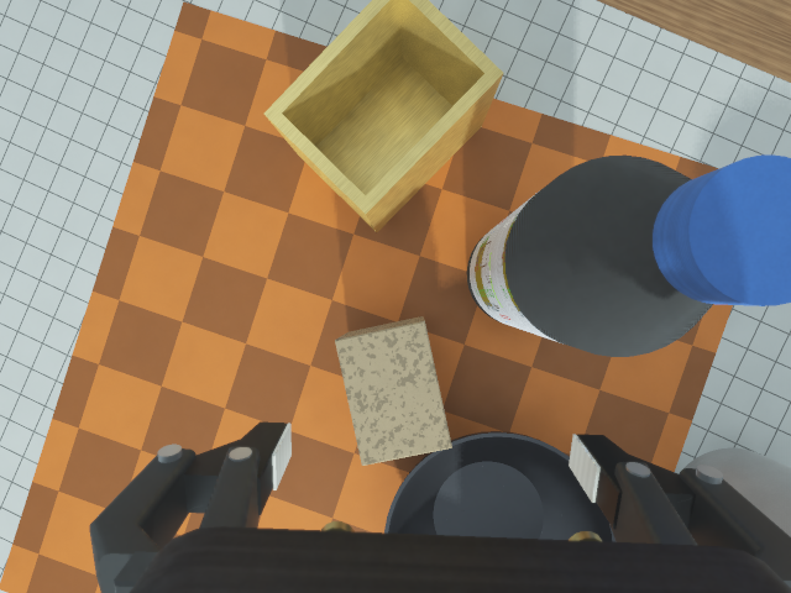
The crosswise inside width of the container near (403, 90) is 6.1 centimetres.
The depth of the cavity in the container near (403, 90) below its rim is 6.1 centimetres.
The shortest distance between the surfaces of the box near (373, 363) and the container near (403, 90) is 6.1 centimetres.
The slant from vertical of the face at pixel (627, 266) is 28°.
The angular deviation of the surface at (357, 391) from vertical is 90°.
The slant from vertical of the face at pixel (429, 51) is 0°.
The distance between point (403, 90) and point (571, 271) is 20.3 centimetres.
